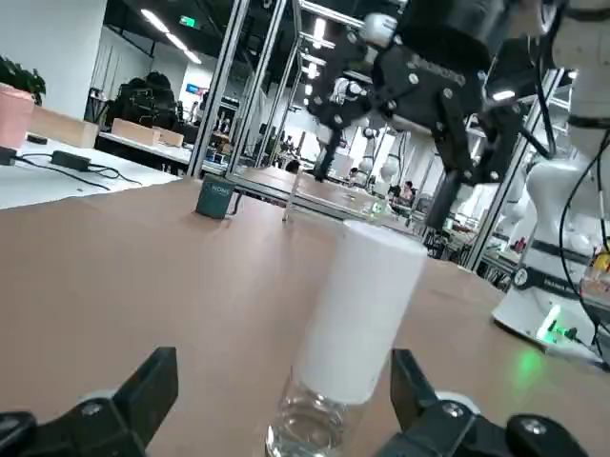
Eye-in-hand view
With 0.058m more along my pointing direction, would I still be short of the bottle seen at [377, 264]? Yes
